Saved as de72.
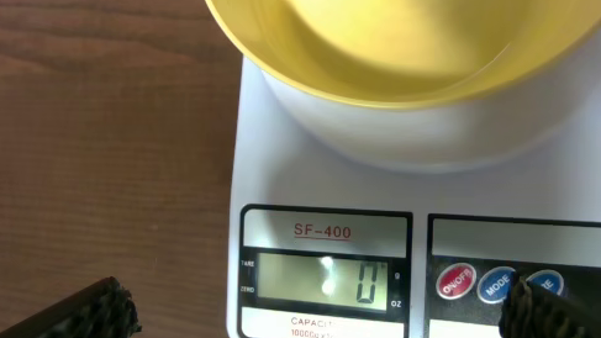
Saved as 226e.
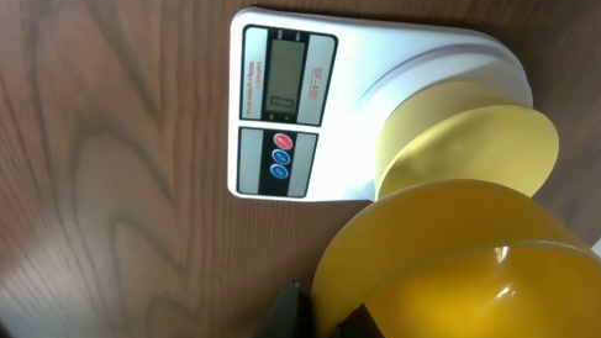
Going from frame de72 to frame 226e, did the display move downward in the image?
no

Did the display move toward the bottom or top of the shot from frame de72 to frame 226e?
top

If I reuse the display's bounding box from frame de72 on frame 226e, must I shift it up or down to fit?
up

